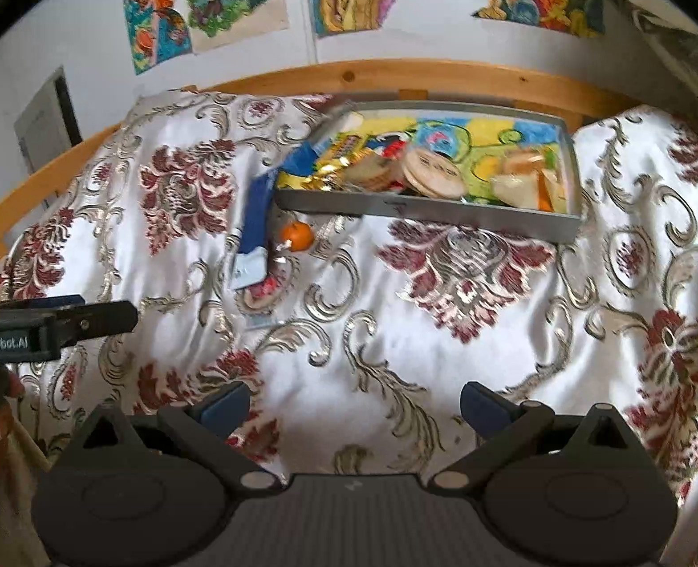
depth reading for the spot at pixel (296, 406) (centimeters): 24
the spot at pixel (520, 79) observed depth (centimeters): 38
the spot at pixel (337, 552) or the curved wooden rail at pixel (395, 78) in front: spot at pixel (337, 552)
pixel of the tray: (440, 208)
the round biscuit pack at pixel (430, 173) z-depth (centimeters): 31
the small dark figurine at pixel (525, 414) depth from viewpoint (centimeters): Not in frame
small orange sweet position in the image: (298, 236)
